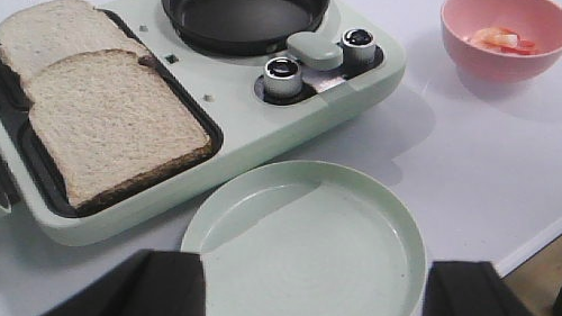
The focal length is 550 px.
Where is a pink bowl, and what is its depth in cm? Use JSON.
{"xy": [480, 7], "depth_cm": 61.7}
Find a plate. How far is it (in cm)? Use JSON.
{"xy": [308, 245], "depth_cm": 43.7}
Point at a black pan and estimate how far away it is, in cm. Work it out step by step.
Position in the image: (230, 3)
Edge pixels: (162, 4), (327, 4)
Size in pixels = 327 - 162 = 165 px
Physical size: about 16.3 cm
Distance = focal length * physical size / size in pixels = 550 * 16.3 / 165 = 54.3 cm
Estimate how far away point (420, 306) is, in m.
0.41
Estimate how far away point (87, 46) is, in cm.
49.0
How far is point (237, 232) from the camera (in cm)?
44.3
